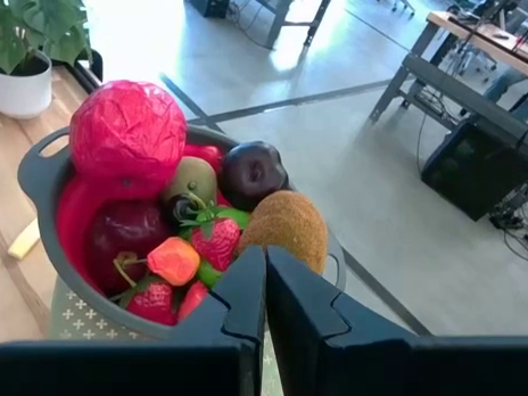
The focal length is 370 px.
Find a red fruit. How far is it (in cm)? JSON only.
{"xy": [214, 246], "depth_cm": 23.8}
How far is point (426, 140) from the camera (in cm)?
299.5
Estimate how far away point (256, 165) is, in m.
0.283
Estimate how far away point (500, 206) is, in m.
2.426
